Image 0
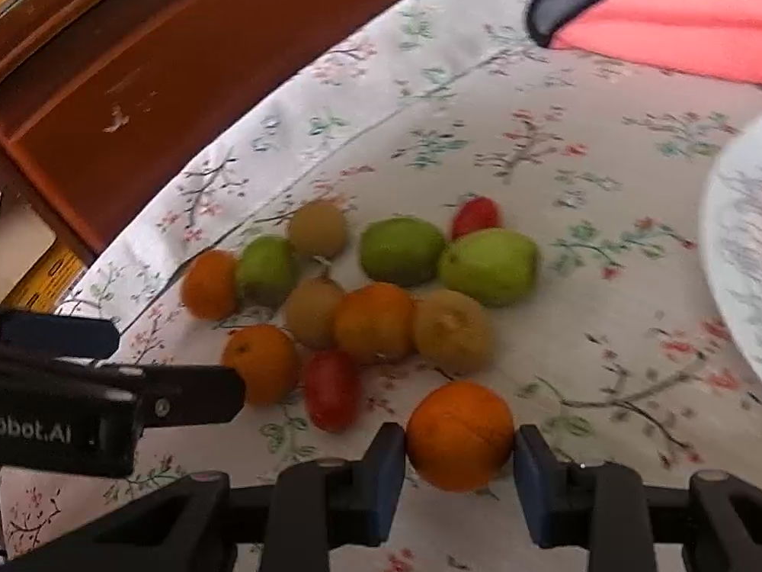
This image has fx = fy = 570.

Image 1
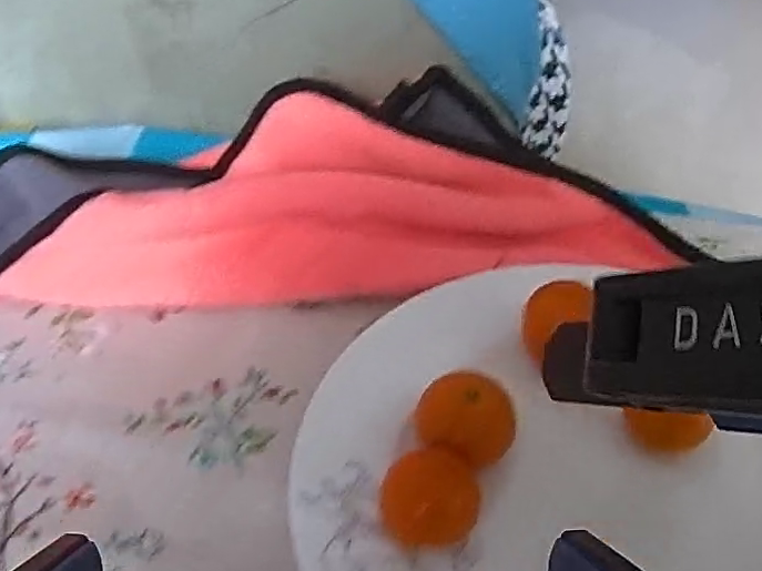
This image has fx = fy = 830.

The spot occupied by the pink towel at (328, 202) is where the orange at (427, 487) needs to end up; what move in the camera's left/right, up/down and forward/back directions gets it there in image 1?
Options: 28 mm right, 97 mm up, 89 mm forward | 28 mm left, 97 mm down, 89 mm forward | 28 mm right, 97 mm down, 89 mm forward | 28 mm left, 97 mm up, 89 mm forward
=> 28 mm left, 97 mm up, 89 mm forward
